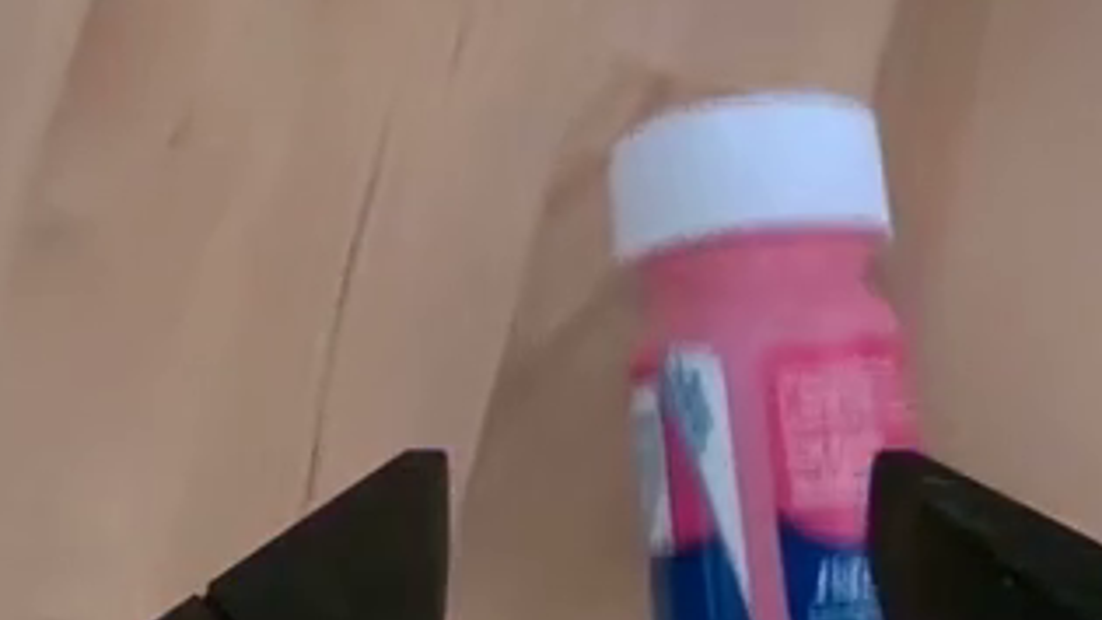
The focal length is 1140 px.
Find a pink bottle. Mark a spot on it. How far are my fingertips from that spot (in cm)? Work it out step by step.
Where the fingertips would meet: pixel (675, 491), depth ≈ 10.9 cm
Pink bottle: pixel (750, 173), depth ≈ 14.1 cm
Forward = object depth - fingertip depth = 14.1 - 10.9 = 3.2 cm
Right of the fingertips ≈ 1.2 cm
Down from the fingertips ≈ -3.4 cm
Straight-line distance = sqrt(forward^2 + right^2 + down^2) = sqrt(3.2^2 + 1.2^2 + (-3.4)^2) = 4.8 cm
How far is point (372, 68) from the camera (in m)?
0.19
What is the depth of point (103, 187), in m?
0.20
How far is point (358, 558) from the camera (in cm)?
8.0
